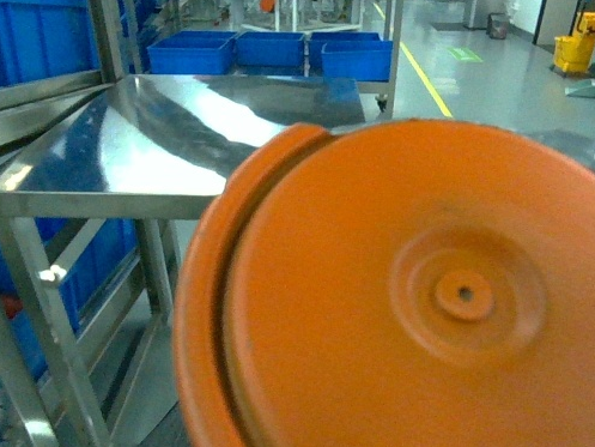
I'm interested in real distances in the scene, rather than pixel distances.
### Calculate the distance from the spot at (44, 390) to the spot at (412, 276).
103.3 cm.

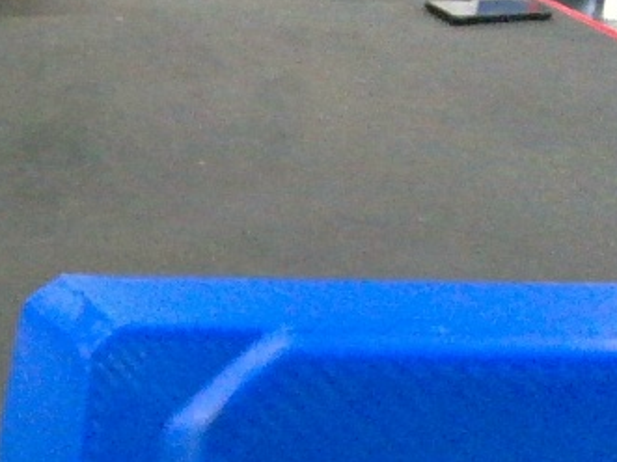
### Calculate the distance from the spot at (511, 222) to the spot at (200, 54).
42.7 cm.

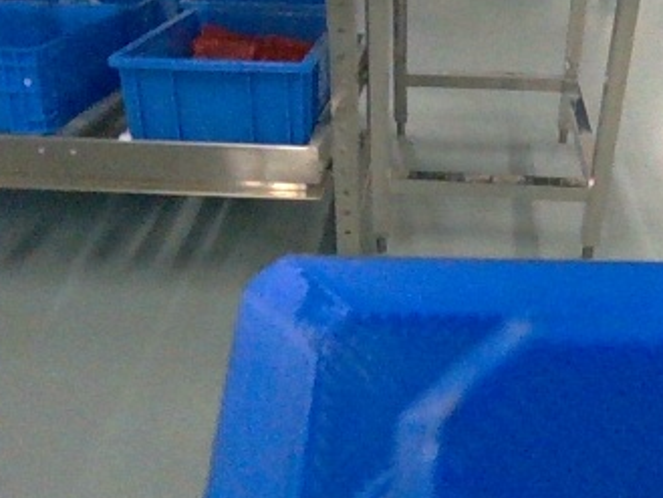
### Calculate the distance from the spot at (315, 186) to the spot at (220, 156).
17.9 cm.

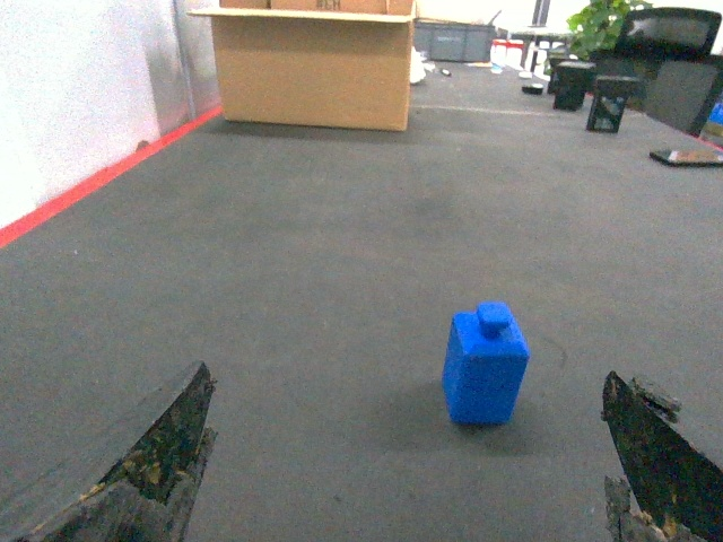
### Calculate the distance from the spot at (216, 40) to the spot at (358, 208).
63.8 cm.

